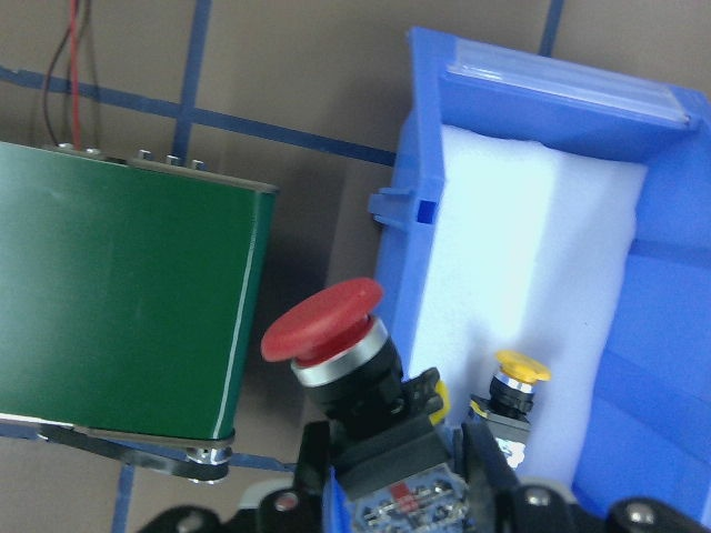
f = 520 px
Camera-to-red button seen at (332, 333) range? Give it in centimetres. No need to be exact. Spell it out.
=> fifteen centimetres
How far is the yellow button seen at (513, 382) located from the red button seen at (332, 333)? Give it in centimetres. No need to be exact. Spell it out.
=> twenty-three centimetres
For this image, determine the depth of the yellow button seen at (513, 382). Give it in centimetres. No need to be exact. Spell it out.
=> thirty-four centimetres
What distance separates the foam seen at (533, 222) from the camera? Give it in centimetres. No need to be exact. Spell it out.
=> thirty-six centimetres
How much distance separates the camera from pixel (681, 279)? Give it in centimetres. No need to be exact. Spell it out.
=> thirty-two centimetres
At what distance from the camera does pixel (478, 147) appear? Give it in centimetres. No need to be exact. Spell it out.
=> thirty-four centimetres
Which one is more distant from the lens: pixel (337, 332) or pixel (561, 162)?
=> pixel (561, 162)
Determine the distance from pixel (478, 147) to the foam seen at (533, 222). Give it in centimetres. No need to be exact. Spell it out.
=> seven centimetres
